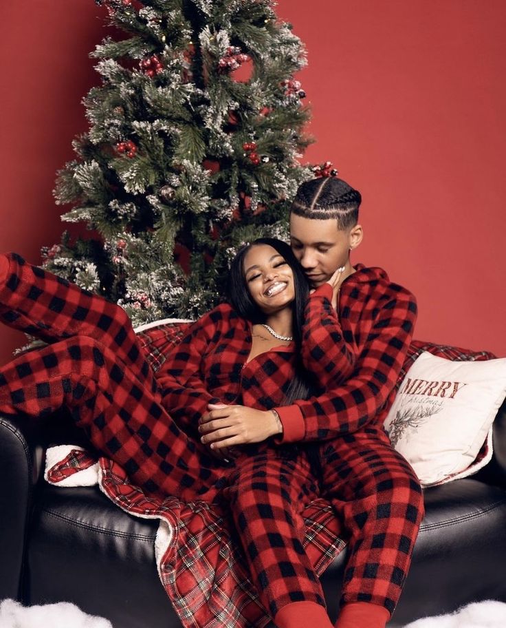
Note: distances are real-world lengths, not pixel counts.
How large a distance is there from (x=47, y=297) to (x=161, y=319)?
2.71ft

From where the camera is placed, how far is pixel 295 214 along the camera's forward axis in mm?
1898

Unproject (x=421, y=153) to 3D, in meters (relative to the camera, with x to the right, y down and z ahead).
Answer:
(0.83, -0.79, 3.18)

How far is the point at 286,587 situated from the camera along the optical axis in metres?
1.26

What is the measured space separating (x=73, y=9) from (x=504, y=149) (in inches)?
83.7

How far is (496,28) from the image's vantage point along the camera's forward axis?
311cm

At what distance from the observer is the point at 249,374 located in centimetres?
181

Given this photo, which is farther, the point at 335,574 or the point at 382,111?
the point at 382,111

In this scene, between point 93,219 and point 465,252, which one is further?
point 465,252

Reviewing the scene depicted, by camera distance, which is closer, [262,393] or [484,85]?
[262,393]

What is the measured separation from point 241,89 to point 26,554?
64.8 inches

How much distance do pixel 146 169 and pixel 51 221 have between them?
94cm

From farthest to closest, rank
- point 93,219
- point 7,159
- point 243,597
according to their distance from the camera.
1. point 7,159
2. point 93,219
3. point 243,597

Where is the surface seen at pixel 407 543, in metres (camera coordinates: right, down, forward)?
(0.32, 0.47, 1.34)

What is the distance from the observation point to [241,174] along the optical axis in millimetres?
2363

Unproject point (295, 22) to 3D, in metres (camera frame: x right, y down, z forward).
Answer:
(0.20, -1.37, 3.06)

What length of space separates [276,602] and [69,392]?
0.64m

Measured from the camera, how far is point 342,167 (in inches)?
125

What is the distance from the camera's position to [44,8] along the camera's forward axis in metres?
2.93

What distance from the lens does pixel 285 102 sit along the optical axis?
96.0 inches

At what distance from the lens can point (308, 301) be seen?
6.09ft

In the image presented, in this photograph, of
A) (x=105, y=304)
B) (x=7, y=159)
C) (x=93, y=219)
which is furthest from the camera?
(x=7, y=159)

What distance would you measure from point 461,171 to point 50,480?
247cm
